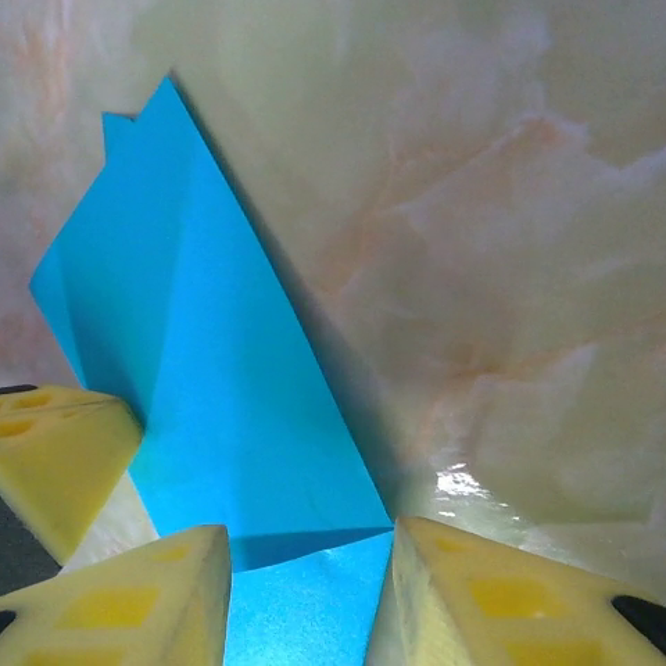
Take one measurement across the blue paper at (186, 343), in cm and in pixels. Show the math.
Physical size ≈ 10.8 cm
Opposite edges: (98, 178), (298, 554)
Size in the image = √((298 − 98)² + (554 − 178)²) = 426 px
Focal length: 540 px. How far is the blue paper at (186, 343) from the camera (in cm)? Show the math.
Distance = focal length × physical size / size in the image = 540 × 10.8 / 426 = 13.7 cm
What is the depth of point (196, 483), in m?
0.151
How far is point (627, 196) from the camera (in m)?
0.071
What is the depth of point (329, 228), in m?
0.102
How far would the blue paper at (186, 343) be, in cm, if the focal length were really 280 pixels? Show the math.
Distance = focal length × physical size / size in the image = 280 × 10.8 / 426 = 7.1 cm
